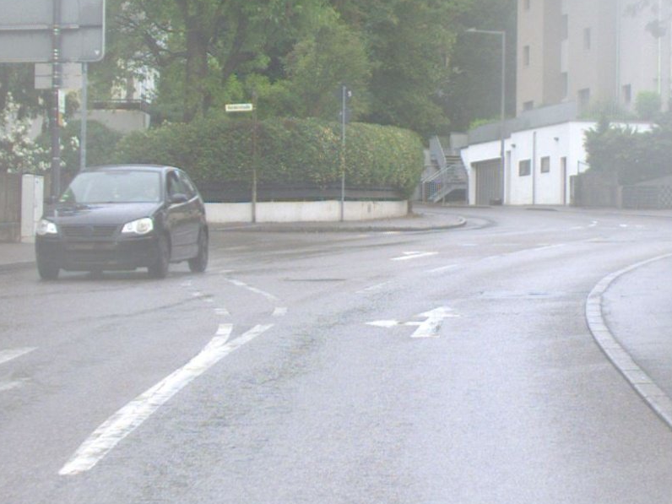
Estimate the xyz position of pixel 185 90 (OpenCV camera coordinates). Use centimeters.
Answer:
(-368, -392, 7069)

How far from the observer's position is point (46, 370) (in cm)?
2046

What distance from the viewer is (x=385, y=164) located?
232ft

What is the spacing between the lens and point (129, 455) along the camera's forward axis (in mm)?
14650

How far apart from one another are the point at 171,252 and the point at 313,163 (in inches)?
1185

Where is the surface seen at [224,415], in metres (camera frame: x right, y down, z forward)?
(-0.64, 0.94, 16.65)

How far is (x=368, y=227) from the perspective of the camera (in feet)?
213

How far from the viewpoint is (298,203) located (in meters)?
66.4

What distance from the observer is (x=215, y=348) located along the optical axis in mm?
22501

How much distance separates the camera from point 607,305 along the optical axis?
28985 millimetres

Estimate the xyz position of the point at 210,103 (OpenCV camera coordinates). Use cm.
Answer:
(-296, -349, 6841)

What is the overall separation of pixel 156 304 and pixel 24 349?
23.4 ft

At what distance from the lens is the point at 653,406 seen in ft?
58.7

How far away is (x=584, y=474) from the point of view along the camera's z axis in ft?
45.8
